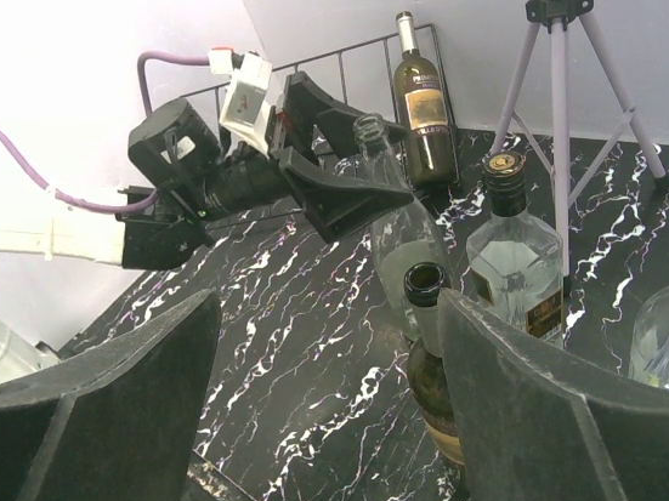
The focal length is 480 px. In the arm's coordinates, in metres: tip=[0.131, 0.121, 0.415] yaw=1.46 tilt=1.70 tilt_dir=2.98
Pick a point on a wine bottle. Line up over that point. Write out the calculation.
Wine bottle: pixel (426, 278)
Going straight down, the gripper lands: below the image
Offset right in the image ≈ 0.022 m
Offset up in the image ≈ 0.106 m
Image right, in the arm's axes = (cos(yaw), sin(yaw)) = (cos(1.46), sin(1.46)) = (0.111, 0.994)
Image up, in the arm's axes = (-sin(yaw), cos(yaw)) = (-0.994, 0.111)
Move = offset right × image right + offset up × image up = 0.022 × (0.111, 0.994) + 0.106 × (-0.994, 0.111) = (-0.103, 0.034) m
Goal = tip + move = (0.131, 0.121) + (-0.103, 0.034) = (0.028, 0.155) m
Distance to move = √((-0.103)² + 0.034²) = 0.108 m
Already lined up (within 0.02 m)? 0.108 ≥ 0.02, so no
